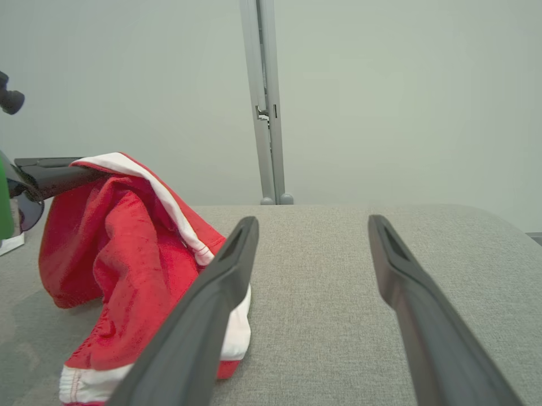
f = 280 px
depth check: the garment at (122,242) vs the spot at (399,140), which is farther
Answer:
the spot at (399,140)
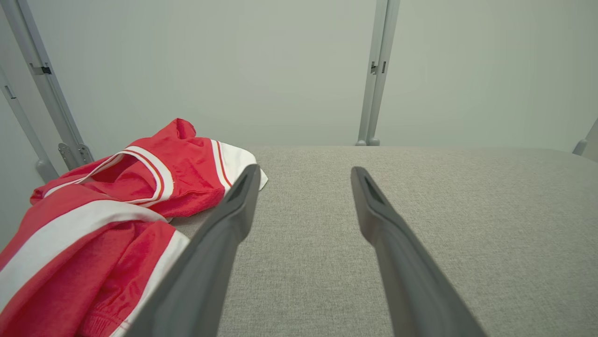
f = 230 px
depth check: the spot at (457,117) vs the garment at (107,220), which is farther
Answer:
the spot at (457,117)
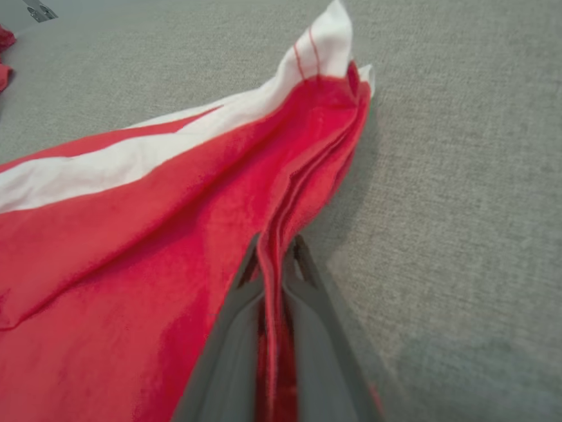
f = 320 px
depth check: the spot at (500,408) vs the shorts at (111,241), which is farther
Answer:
the shorts at (111,241)
